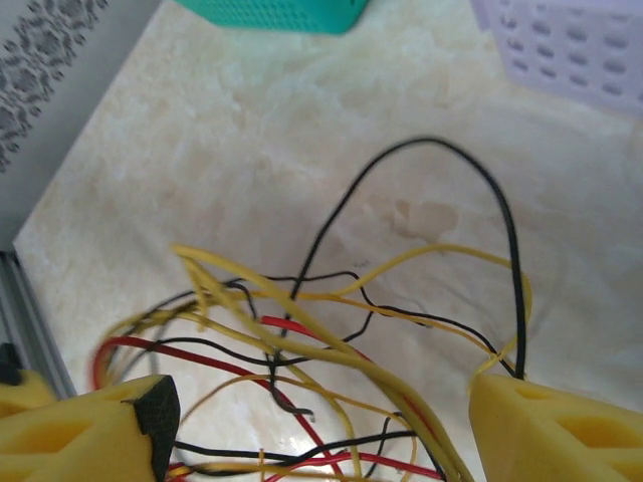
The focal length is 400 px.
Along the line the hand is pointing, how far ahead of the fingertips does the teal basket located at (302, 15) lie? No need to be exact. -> About 27 cm.
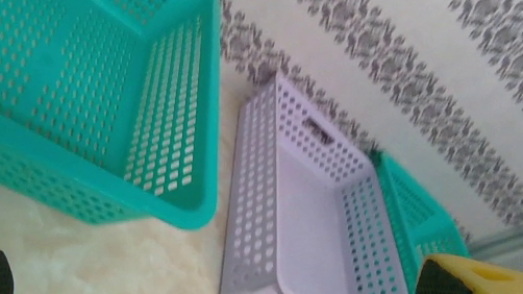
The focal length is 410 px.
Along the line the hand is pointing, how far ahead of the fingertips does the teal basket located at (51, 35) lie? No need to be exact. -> About 34 cm.
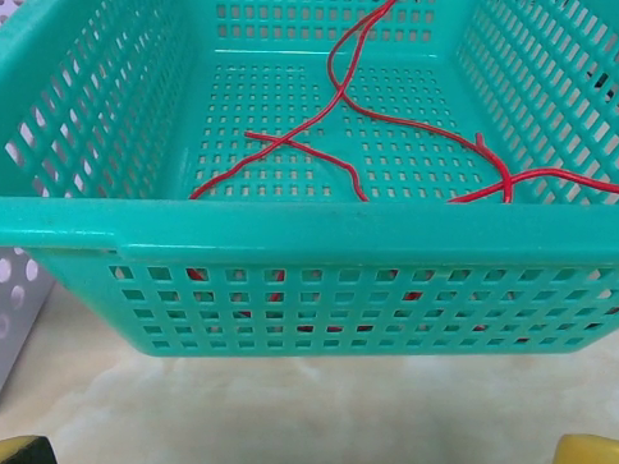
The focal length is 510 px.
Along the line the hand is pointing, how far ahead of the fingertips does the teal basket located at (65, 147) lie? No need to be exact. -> About 11 cm.
